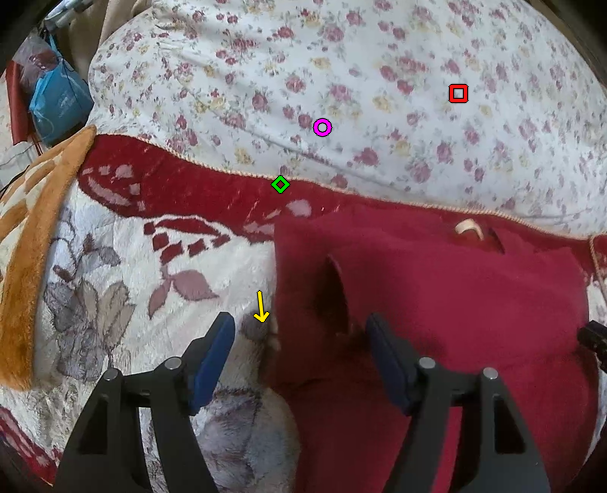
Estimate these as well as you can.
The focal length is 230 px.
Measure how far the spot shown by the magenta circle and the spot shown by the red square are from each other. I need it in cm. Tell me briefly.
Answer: Around 21.7 centimeters, point to point.
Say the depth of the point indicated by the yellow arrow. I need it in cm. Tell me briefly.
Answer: Roughly 15.8 centimeters.
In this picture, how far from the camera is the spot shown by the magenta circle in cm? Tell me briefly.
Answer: Roughly 27.3 centimeters from the viewpoint.
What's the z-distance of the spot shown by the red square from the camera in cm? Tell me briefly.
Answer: Close to 21.5 centimeters.
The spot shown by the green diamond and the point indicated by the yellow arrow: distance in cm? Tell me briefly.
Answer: Somewhere around 20.4 centimeters.
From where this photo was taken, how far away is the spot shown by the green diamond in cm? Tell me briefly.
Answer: Close to 30.4 centimeters.
